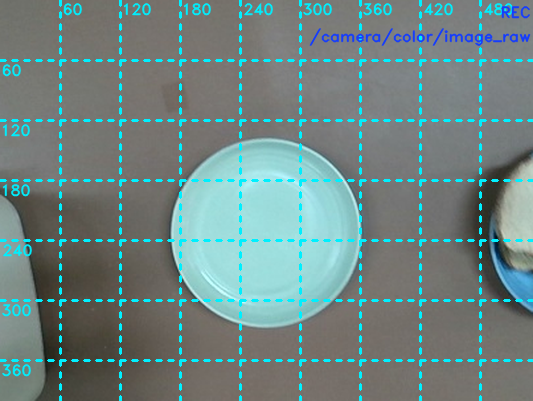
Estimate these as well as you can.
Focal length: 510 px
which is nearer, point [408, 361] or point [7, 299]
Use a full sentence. Out of point [408, 361] and point [7, 299], closest to the camera is point [7, 299].
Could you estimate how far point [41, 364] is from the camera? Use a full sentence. Measured from the camera, point [41, 364] is 527 mm away.
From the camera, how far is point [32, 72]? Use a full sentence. Along the camera's viewing axis, point [32, 72] is 535 mm out.
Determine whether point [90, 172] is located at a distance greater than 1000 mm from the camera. no
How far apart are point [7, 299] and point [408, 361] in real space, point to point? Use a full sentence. The straight-line distance between point [7, 299] and point [408, 361] is 434 mm.
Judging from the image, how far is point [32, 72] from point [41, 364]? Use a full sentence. The distance of point [32, 72] from point [41, 364] is about 315 mm.
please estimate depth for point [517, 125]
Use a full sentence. The z-distance from the camera to point [517, 125] is 577 mm.
